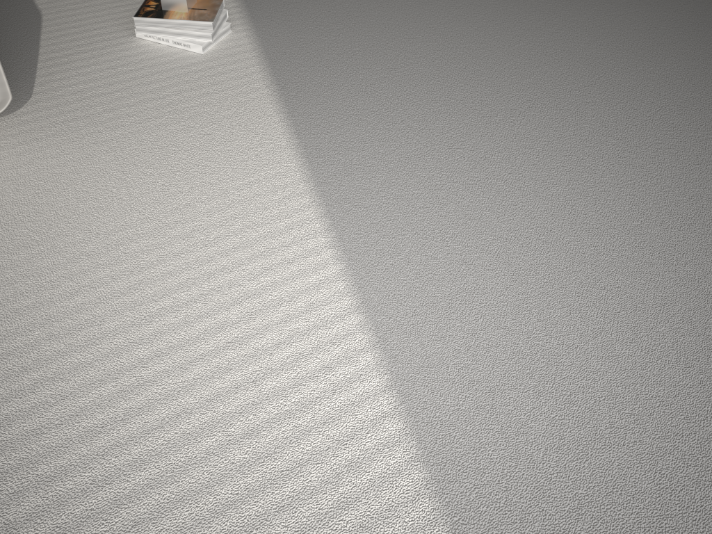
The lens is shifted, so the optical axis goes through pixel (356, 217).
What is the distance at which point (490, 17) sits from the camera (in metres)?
2.37

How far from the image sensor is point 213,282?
52.4 inches

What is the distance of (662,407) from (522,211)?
56 cm

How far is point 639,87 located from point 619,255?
2.76 feet

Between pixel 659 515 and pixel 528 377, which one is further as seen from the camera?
pixel 528 377

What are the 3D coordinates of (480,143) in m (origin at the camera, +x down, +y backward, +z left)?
(-0.21, -1.76, -0.35)

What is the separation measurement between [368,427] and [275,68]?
4.21 ft

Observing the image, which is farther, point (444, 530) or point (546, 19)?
point (546, 19)

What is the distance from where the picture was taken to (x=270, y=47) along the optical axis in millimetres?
2108

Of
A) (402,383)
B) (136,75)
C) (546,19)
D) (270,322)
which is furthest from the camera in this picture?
(546,19)

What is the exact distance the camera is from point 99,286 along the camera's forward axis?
1307 mm

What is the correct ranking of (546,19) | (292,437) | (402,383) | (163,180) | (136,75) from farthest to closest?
1. (546,19)
2. (136,75)
3. (163,180)
4. (402,383)
5. (292,437)

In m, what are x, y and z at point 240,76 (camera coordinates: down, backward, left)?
(-0.45, -1.96, 0.37)

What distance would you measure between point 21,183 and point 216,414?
845mm

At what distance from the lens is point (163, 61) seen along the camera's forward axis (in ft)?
6.58

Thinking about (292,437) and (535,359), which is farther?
(535,359)

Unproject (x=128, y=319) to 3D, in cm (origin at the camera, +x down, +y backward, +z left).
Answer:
(21, -125, 46)

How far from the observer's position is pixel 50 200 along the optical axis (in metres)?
1.49

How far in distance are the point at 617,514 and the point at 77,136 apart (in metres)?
1.55

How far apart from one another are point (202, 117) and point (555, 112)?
1.07 meters

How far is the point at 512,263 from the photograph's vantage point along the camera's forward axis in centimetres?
142

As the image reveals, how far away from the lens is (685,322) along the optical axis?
1.31 m

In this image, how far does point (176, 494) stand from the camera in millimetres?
999
